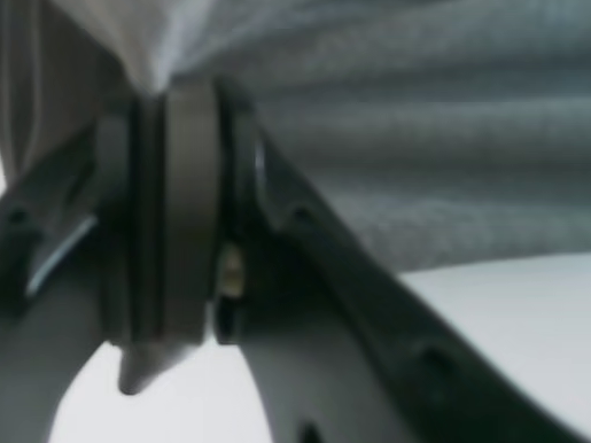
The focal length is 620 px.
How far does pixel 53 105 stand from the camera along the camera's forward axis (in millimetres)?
130

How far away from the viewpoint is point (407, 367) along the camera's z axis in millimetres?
66

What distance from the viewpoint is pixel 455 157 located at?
16.3 centimetres

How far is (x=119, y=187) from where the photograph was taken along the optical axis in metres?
0.088

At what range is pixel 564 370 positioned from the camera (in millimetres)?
200

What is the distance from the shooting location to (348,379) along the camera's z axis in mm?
71

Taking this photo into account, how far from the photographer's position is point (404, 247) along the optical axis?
0.165 m

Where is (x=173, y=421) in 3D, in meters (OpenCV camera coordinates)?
(-0.034, 0.054, 0.172)

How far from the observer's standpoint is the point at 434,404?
0.062 meters

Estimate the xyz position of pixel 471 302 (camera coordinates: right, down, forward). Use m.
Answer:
(0.045, 0.021, 0.181)

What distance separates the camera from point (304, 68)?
145 millimetres
